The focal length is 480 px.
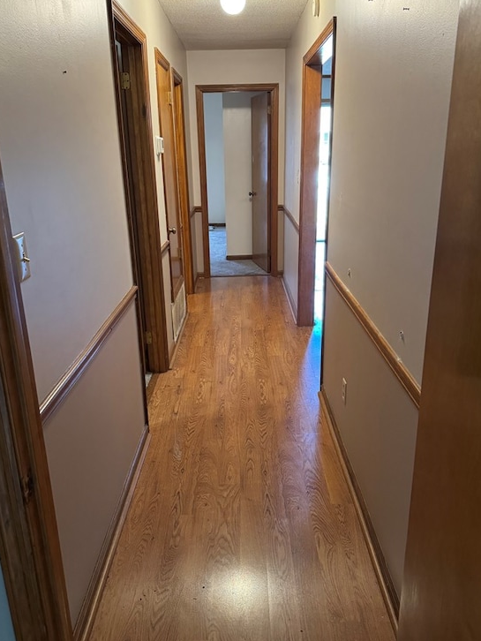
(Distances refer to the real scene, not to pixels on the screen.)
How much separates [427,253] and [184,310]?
132 inches

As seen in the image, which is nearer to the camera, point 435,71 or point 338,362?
point 435,71

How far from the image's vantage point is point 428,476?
3.11 feet

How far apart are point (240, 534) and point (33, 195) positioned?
1.48 meters

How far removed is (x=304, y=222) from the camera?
12.6 feet

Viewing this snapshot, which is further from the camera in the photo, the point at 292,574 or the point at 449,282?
the point at 292,574

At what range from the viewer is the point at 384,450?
5.50 feet

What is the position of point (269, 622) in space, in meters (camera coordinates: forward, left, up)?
(1.59, -0.10, -1.00)

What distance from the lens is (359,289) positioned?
79.3 inches

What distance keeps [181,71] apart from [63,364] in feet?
13.0

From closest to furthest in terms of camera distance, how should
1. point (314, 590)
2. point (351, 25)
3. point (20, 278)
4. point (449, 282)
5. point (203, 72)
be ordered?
point (449, 282)
point (20, 278)
point (314, 590)
point (351, 25)
point (203, 72)

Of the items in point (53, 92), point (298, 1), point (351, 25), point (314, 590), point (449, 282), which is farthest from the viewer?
point (298, 1)

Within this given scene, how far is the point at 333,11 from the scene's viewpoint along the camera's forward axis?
2.44 metres

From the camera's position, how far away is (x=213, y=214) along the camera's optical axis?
29.6 ft

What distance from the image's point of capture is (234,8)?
287 centimetres

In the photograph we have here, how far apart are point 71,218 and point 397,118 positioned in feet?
3.48

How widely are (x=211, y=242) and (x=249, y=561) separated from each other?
635cm

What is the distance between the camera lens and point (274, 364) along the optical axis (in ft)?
11.4

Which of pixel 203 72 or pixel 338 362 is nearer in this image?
pixel 338 362

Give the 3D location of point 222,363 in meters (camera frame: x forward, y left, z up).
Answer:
(3.51, 0.13, -0.31)

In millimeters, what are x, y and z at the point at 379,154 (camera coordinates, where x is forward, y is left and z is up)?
(1671, -487, 581)

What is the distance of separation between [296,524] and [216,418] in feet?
3.03

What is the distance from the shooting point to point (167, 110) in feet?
11.8
